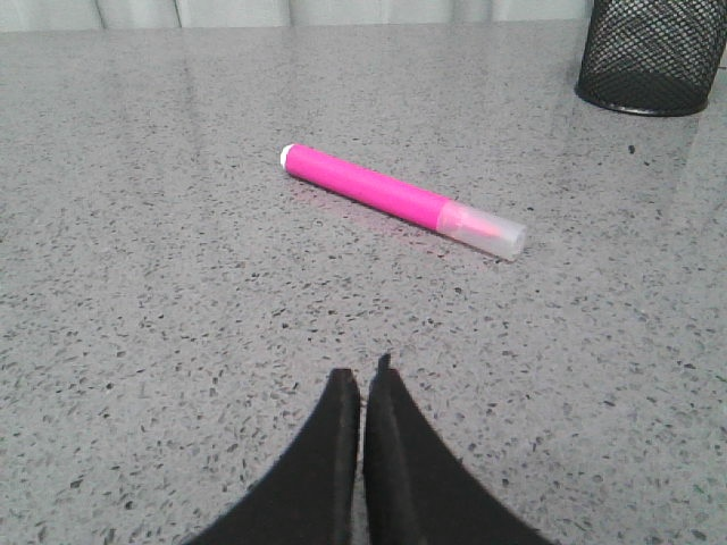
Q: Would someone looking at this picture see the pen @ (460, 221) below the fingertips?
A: no
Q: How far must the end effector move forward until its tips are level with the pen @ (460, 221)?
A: 12.7 centimeters
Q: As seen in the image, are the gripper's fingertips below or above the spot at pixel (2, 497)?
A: above
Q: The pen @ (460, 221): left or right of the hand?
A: right
